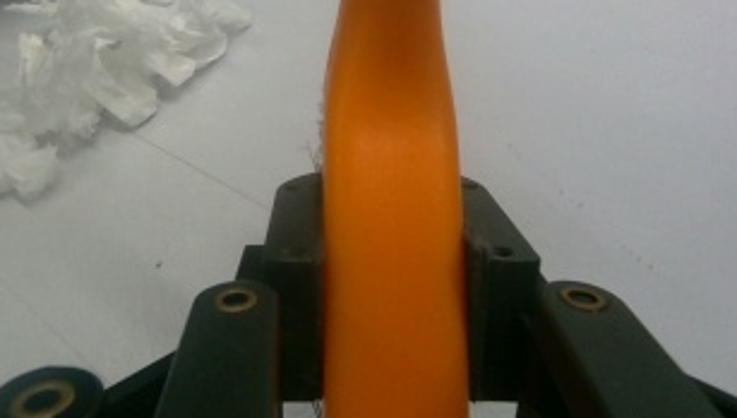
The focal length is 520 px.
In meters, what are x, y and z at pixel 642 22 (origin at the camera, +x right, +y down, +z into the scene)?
(0.151, -0.103, 0.294)

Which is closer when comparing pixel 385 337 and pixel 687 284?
pixel 385 337

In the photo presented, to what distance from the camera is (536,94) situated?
0.869 feet

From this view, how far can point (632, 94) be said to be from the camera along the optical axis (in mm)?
260

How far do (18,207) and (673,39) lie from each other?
0.345 m

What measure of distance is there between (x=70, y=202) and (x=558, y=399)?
24.0 centimetres

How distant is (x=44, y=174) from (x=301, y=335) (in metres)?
0.217

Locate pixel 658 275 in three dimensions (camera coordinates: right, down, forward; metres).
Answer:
(0.107, 0.024, 0.202)

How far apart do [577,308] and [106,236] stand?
212 millimetres

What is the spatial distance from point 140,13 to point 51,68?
8.7cm

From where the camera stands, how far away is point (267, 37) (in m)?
0.308

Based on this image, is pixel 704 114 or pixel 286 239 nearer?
pixel 286 239

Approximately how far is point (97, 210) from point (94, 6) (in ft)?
0.333

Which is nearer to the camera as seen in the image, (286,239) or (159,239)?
(286,239)

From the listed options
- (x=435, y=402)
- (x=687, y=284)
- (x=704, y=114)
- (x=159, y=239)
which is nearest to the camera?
(x=435, y=402)

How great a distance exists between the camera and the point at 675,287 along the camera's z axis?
0.651ft

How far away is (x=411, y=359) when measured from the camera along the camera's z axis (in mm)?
79

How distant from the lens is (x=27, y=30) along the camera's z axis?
33.1 centimetres

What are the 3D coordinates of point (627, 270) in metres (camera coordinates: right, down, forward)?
(0.097, 0.023, 0.203)

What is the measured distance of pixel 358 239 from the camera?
0.084 meters

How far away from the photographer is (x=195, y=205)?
9.22 inches

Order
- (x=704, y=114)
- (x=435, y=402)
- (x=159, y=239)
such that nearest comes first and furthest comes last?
(x=435, y=402) < (x=159, y=239) < (x=704, y=114)

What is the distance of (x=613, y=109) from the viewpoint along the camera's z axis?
255 millimetres
